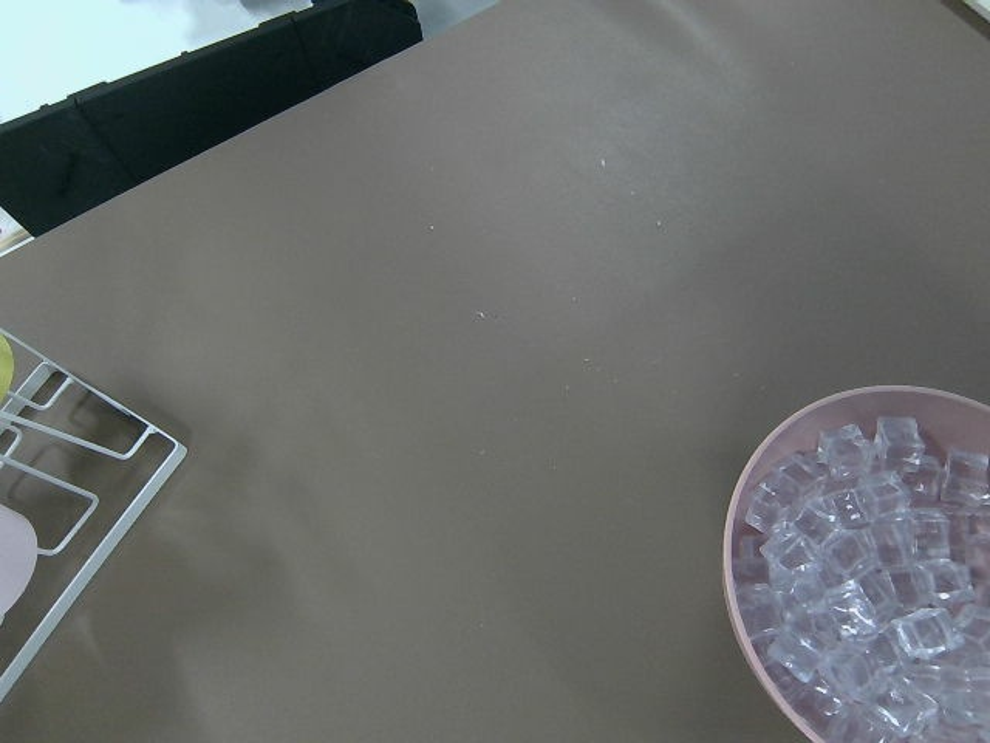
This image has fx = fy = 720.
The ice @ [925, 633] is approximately 30 mm in width.
